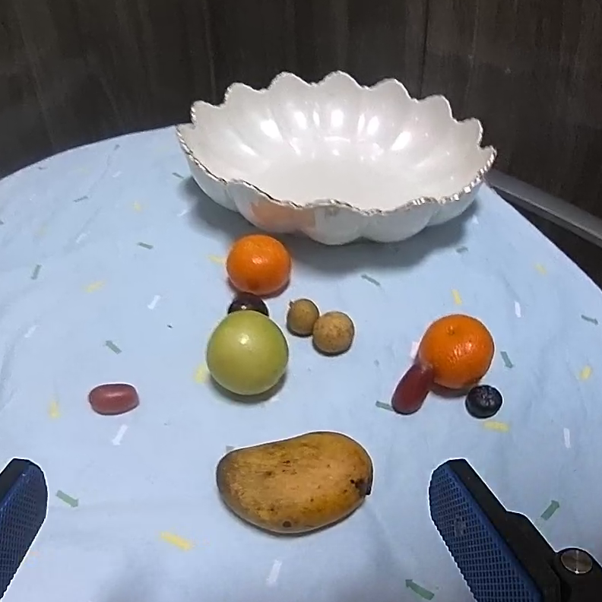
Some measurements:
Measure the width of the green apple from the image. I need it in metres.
0.045 m
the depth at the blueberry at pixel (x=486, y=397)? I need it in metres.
0.246 m
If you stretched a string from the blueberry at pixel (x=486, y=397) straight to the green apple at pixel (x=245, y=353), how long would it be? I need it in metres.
0.146 m
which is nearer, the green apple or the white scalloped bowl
the green apple
